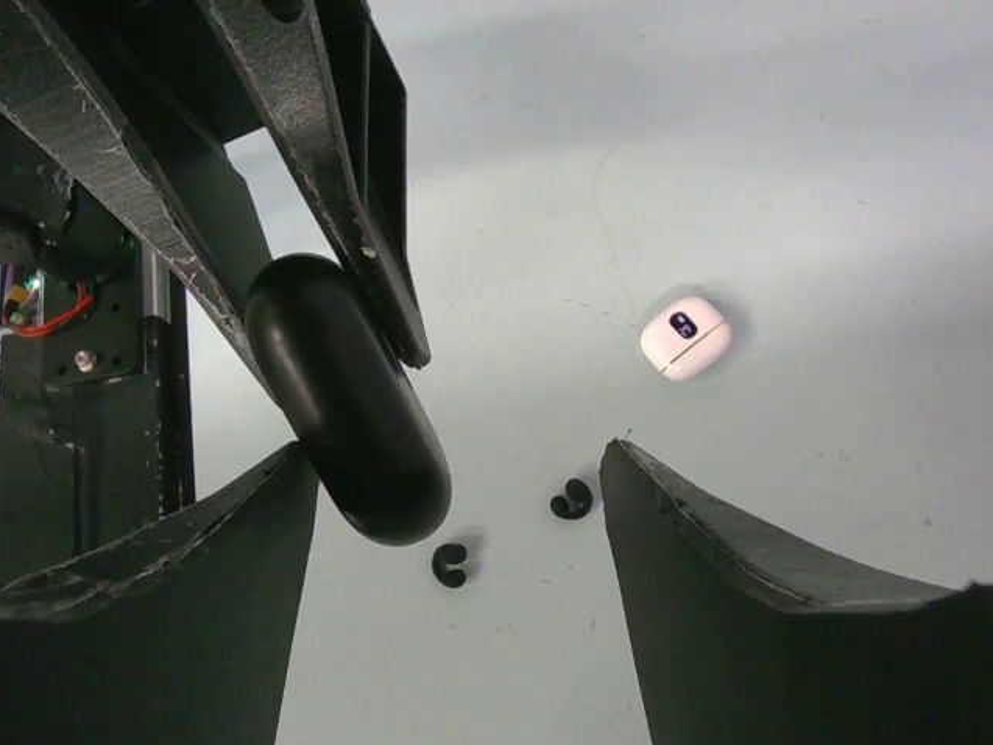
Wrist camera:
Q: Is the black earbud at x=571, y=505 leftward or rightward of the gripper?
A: Right
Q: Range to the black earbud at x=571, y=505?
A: 0.420 m
